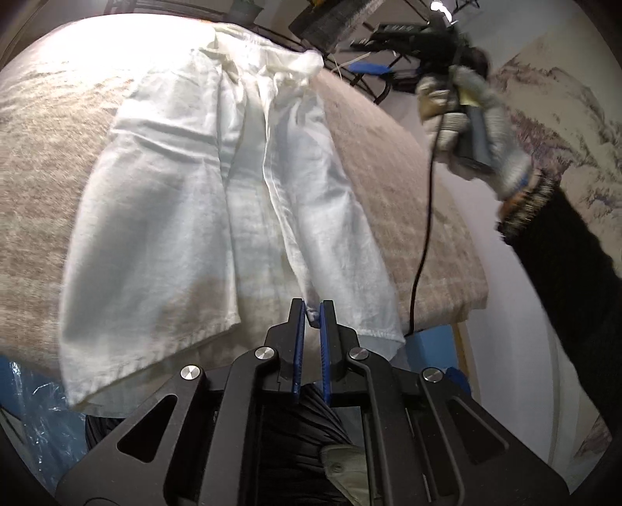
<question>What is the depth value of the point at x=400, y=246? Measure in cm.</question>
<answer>It's roughly 29.0 centimetres from the lens.</answer>
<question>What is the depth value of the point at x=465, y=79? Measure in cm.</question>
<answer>It's roughly 15.9 centimetres from the lens.</answer>
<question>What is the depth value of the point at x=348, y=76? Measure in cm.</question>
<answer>It's roughly 123.3 centimetres from the lens.</answer>
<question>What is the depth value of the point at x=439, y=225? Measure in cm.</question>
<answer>It's roughly 44.2 centimetres from the lens.</answer>
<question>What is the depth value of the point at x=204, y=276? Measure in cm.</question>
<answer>It's roughly 12.5 centimetres from the lens.</answer>
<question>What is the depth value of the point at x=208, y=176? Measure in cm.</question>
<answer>It's roughly 15.3 centimetres from the lens.</answer>
